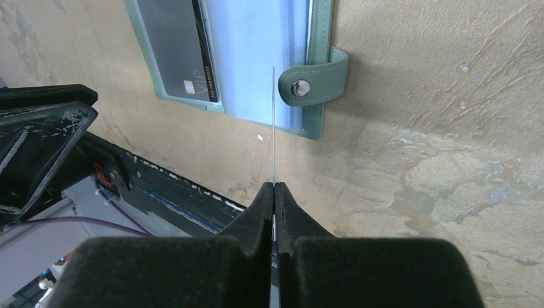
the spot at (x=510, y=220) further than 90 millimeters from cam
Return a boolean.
true
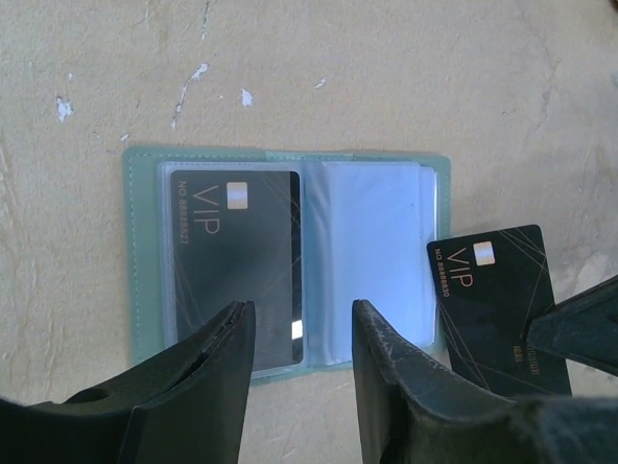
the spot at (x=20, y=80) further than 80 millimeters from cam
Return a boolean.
true
